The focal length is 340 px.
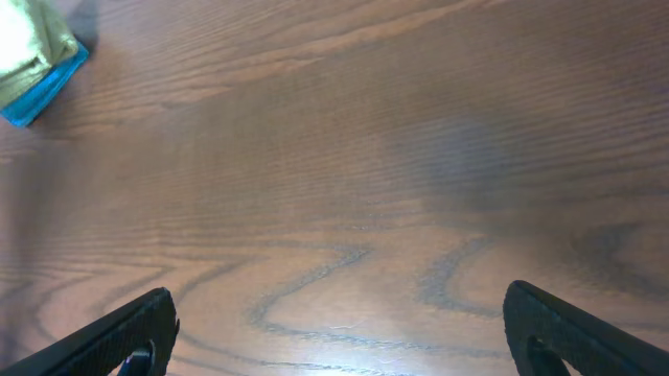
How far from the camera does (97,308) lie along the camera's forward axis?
34.3 centimetres

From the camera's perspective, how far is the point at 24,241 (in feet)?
1.396

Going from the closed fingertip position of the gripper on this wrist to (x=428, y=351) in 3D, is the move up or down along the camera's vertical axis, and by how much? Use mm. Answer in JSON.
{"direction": "down", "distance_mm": 71}

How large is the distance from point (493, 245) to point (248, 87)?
26.7 centimetres

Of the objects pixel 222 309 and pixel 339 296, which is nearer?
pixel 339 296

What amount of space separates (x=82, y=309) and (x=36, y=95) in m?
0.332

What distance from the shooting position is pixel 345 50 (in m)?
0.309

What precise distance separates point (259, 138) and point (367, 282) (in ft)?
0.545

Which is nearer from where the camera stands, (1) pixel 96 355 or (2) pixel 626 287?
(1) pixel 96 355

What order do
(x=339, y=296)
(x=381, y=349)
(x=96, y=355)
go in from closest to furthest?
(x=96, y=355)
(x=381, y=349)
(x=339, y=296)

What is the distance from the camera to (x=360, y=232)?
25.6cm

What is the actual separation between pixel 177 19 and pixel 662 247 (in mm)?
514

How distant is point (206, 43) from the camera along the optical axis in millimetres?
391

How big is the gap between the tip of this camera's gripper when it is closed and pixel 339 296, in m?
0.161

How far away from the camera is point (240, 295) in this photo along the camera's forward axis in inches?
11.11

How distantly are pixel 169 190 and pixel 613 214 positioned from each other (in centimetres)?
36.5

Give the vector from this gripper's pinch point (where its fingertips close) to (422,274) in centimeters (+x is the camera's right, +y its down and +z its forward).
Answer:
(6.2, 2.5, 13.6)

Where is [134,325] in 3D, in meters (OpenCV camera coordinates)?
(-0.046, 0.032, 0.078)

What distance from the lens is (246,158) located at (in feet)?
1.051

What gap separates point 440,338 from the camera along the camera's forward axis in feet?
0.708

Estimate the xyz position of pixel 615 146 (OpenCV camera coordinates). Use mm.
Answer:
(174, -25, 206)

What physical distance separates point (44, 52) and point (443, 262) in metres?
0.568

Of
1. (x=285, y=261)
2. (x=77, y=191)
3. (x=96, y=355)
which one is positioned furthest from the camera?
(x=77, y=191)

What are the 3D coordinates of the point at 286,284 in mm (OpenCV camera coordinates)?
(-35, 78, 268)

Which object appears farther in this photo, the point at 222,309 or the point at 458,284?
the point at 222,309

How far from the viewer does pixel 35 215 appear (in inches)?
17.02

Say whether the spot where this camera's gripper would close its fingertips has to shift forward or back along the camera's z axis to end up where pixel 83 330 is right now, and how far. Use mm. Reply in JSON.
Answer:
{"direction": "back", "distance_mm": 26}
